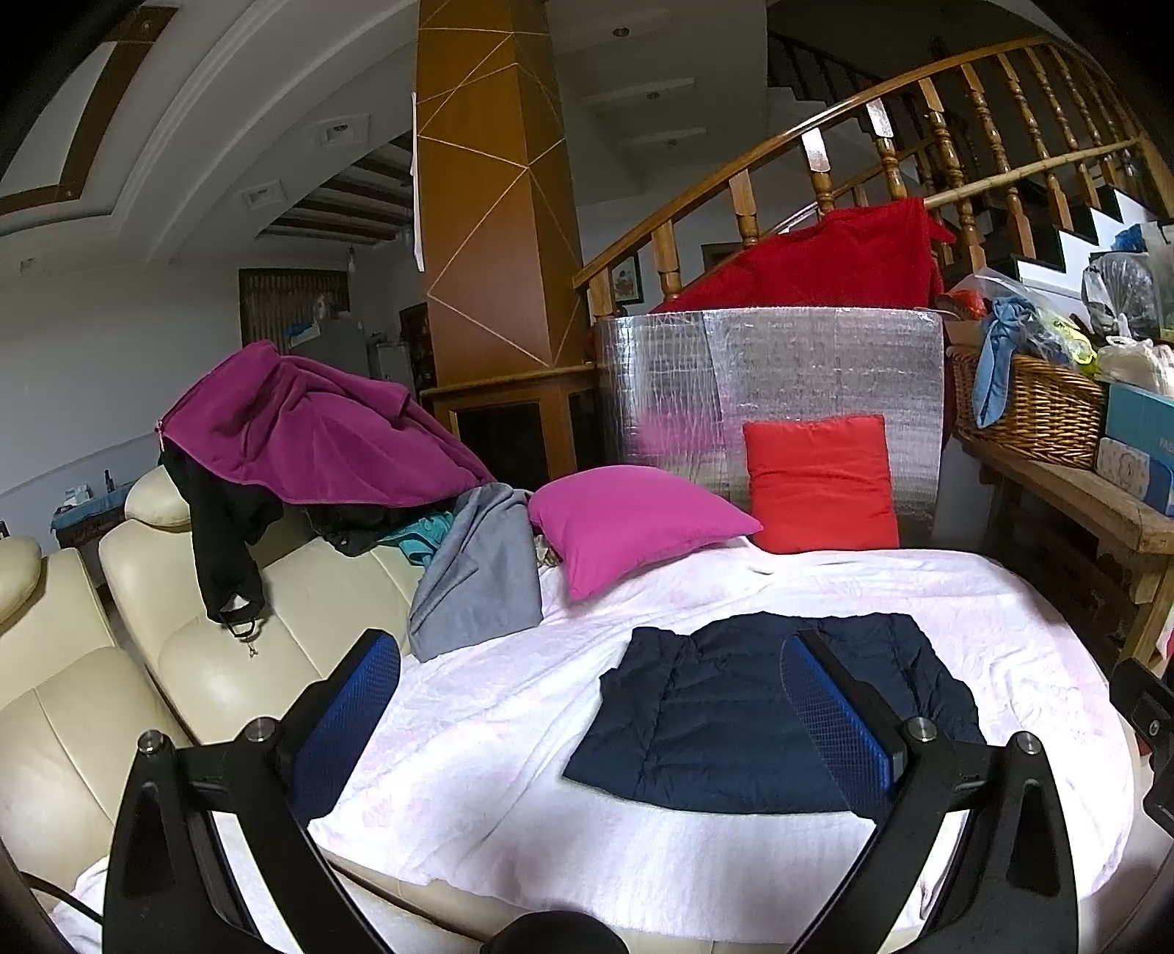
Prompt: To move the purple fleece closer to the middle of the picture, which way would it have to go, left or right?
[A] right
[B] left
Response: A

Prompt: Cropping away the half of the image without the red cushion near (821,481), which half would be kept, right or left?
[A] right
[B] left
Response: A

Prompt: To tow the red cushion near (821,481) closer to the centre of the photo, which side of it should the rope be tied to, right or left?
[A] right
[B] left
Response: B

